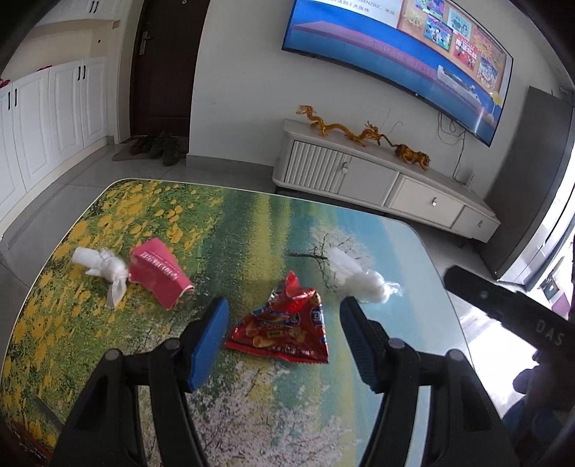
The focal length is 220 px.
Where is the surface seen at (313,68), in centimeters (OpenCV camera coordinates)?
(15.4, -91.7, 89.6)

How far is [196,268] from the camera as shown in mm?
221

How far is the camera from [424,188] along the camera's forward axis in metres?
1.06

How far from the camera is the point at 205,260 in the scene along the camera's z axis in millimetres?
231

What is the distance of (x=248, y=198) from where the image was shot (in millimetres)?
336

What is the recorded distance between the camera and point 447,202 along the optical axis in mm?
1100

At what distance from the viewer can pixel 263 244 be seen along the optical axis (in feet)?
0.88

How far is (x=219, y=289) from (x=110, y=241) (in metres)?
0.16

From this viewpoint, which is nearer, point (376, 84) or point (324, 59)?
point (324, 59)

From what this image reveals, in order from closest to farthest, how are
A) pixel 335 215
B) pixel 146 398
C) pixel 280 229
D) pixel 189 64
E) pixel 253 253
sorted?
pixel 146 398 < pixel 253 253 < pixel 280 229 < pixel 335 215 < pixel 189 64

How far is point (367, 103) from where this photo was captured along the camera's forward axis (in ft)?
3.30

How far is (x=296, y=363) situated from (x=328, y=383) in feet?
0.11

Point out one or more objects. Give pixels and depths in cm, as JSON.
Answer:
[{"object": "red snack bag", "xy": [284, 329], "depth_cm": 17.6}, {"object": "pink packet", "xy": [160, 273], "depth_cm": 17.2}, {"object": "desk", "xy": [252, 413], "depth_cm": 13.0}]

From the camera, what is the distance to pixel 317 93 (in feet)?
3.27

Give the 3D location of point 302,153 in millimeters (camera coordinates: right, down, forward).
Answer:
(84, -414, 979)

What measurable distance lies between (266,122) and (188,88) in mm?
971

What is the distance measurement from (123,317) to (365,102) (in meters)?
1.35

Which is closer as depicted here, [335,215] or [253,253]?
[253,253]
